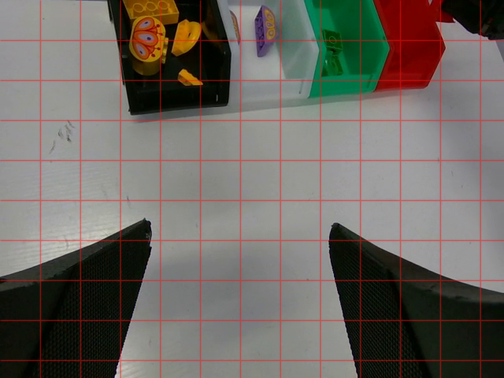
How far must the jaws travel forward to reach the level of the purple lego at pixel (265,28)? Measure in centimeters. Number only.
36.9
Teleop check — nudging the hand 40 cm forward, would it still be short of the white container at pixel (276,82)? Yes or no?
No
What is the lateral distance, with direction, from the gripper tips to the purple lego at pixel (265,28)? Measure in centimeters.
2.1 to the right
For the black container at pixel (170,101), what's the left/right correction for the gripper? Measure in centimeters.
9.2 to the left
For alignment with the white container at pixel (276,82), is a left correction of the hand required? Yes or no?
No
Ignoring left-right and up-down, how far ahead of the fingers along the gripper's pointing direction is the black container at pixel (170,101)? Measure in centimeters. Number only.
23.1
